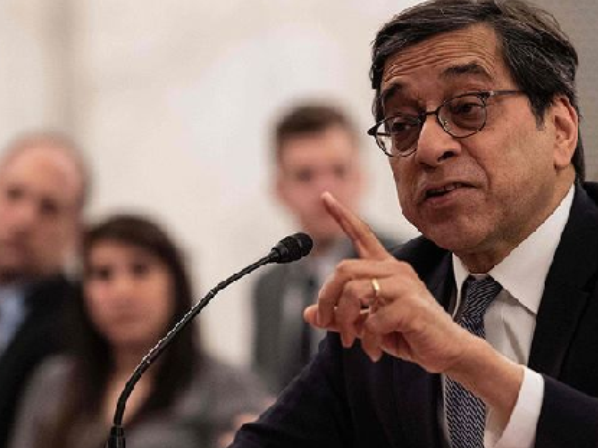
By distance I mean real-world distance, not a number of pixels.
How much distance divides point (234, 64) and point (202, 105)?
205mm

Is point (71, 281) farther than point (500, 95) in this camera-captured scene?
Yes

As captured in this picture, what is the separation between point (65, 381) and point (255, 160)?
354 cm

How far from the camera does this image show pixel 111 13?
1271 cm

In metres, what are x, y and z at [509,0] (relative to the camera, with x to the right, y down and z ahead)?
(0.32, -0.34, 5.02)

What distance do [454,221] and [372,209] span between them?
765cm

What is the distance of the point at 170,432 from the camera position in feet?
27.5

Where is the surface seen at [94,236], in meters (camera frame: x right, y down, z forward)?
(-0.57, 0.04, 9.21)

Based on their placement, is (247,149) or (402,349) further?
(247,149)

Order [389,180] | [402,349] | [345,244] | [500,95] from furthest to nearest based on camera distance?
[389,180], [345,244], [500,95], [402,349]

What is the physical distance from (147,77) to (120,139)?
27 cm

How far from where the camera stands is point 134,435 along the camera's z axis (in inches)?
327

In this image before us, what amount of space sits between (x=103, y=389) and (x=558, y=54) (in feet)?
13.8

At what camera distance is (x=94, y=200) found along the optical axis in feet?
41.3

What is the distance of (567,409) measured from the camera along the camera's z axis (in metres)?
3.83

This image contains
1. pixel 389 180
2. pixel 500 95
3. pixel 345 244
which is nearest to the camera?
pixel 500 95

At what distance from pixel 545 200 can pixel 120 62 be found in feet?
26.1

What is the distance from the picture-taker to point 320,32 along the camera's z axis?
12.5 meters

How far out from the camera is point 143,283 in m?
9.06

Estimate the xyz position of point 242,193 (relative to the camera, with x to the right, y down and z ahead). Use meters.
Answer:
(-0.21, -0.12, 12.56)

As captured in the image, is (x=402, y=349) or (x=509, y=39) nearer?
(x=402, y=349)

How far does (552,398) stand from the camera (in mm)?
3838

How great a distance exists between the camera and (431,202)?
470 centimetres
